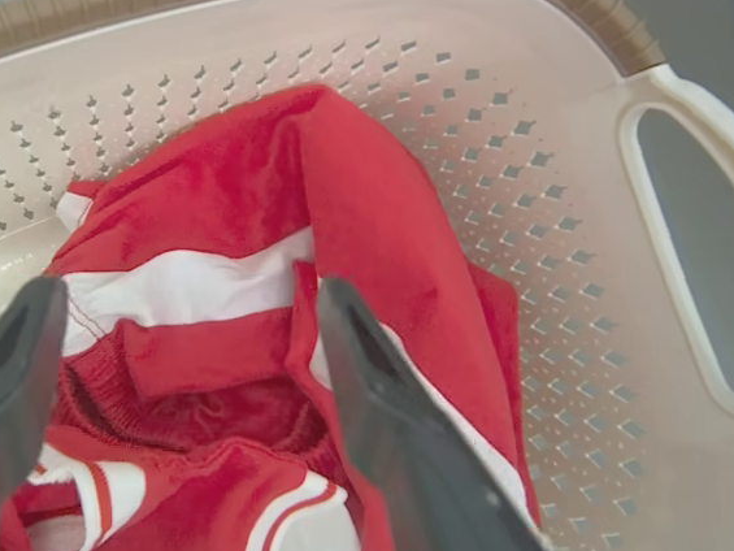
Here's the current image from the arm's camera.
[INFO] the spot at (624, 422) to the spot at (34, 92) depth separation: 9 centimeters
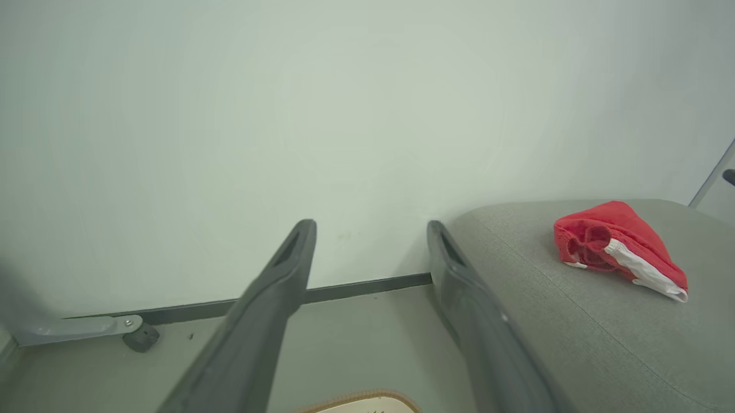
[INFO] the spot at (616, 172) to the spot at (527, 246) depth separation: 32 centimeters
